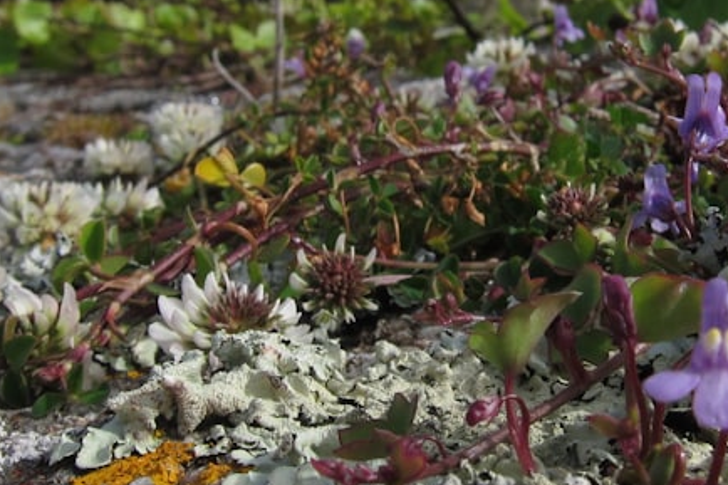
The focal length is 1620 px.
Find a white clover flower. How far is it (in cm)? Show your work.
Location: (220, 314)
Opposite edges: (148, 326), (297, 309)
Span in the image = sqrt((297 - 148)^2 + (326 - 309)^2) = 150 px
Actual span ≈ 1.8 cm
Depth = focal length * actual span / span in the image = 1620 * 1.8 / 150 = 19.4 cm
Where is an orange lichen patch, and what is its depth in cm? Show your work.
Location: (158, 472)
Opposite edges: (72, 479), (239, 467)
Span in the image = sqrt((239 - 72)^2 + (479 - 467)^2) = 167 px
Actual span ≈ 1.8 cm
Depth = focal length * actual span / span in the image = 1620 * 1.8 / 167 = 17.5 cm
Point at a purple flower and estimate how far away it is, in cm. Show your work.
Location: (720, 366)
Opposite edges: (718, 430), (722, 279)
Span in the image = sqrt((722 - 718)^2 + (430 - 279)^2) = 151 px
Actual span ≈ 1.3 cm
Depth = focal length * actual span / span in the image = 1620 * 1.3 / 151 = 13.9 cm
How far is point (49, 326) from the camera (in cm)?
18.9
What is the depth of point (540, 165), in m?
0.214
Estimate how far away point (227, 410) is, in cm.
17.8
